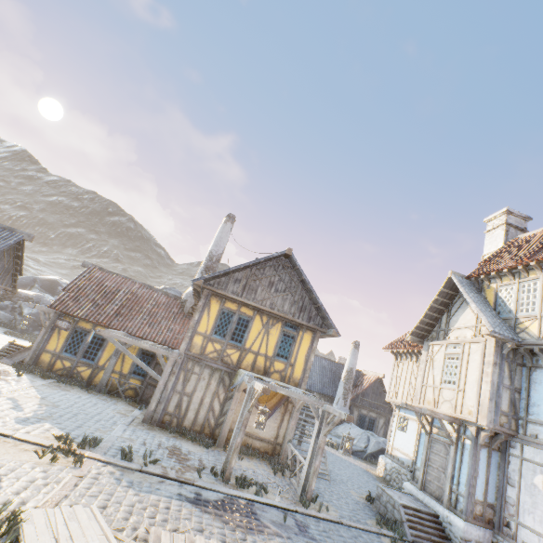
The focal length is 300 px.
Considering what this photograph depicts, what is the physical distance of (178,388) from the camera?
12.4 meters

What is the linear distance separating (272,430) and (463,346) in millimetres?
8697

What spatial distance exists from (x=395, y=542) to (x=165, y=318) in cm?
1371

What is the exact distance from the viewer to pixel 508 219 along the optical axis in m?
14.9

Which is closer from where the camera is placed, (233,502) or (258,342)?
(233,502)

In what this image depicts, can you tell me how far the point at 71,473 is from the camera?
261 inches

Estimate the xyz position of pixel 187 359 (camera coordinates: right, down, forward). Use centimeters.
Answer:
(-360, 382, 1273)

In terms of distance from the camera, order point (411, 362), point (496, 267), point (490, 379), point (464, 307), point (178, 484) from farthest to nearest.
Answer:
point (411, 362) → point (464, 307) → point (496, 267) → point (490, 379) → point (178, 484)

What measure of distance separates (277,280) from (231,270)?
238cm

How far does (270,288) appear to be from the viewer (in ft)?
46.1

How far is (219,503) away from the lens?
7.44 meters

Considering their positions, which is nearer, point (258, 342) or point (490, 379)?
point (490, 379)

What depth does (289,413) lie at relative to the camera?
1314cm

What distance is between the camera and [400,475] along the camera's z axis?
1468 centimetres

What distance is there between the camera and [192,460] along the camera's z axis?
31.5 ft

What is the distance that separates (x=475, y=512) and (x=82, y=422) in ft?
43.2

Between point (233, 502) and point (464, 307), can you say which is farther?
point (464, 307)

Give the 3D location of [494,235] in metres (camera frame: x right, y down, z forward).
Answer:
(11.63, -1.80, 15.30)

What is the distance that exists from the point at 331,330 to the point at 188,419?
23.8 ft

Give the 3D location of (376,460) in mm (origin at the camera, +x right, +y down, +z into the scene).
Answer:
(6839, 12440, 18910)

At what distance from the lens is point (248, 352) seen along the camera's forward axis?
13356mm

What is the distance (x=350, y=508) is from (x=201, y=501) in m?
5.79

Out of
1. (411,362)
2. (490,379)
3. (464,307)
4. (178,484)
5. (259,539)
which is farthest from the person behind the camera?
(411,362)
